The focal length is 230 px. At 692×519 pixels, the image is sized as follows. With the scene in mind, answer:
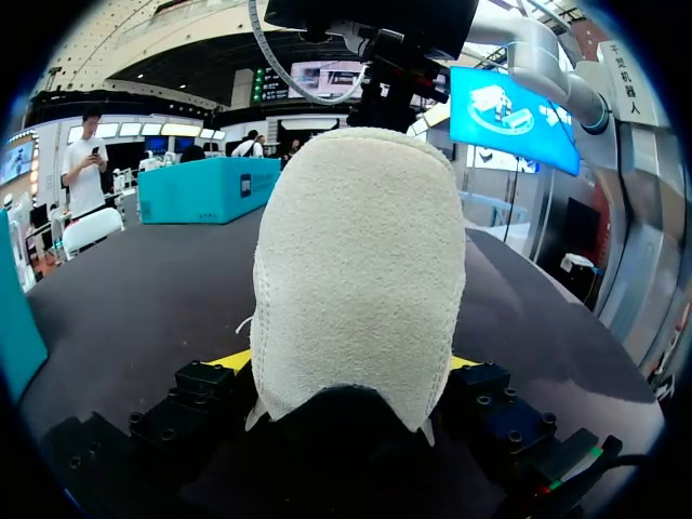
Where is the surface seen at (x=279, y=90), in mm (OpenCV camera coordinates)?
(-1948, -5271, 5224)

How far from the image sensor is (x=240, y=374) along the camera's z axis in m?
0.075

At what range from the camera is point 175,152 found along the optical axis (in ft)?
15.418

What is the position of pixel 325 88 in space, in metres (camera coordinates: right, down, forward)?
(-0.482, -4.719, 4.762)

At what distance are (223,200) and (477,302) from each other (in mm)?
463

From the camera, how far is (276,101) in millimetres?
5402

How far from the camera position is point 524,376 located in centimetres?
11.7

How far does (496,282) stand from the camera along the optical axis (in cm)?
26.3

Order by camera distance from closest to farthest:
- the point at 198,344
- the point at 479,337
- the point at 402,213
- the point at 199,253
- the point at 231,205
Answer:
1. the point at 402,213
2. the point at 198,344
3. the point at 479,337
4. the point at 199,253
5. the point at 231,205

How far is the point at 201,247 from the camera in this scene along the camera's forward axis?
0.305 metres

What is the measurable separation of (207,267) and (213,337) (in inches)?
5.23

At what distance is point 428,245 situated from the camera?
0.057 meters

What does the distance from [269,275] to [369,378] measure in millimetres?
39

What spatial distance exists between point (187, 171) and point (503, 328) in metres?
0.580

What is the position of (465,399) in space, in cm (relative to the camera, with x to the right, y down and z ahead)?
(4.1, 4.5, 5.9)

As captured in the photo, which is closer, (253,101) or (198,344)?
(198,344)

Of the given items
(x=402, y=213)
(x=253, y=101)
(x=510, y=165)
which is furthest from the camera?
(x=253, y=101)

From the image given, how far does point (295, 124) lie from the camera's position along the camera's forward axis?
5874 millimetres

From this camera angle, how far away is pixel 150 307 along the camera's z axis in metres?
0.158

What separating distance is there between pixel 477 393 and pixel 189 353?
16.8cm

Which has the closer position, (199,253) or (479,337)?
(479,337)

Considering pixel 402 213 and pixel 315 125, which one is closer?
pixel 402 213

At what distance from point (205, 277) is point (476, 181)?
4826mm
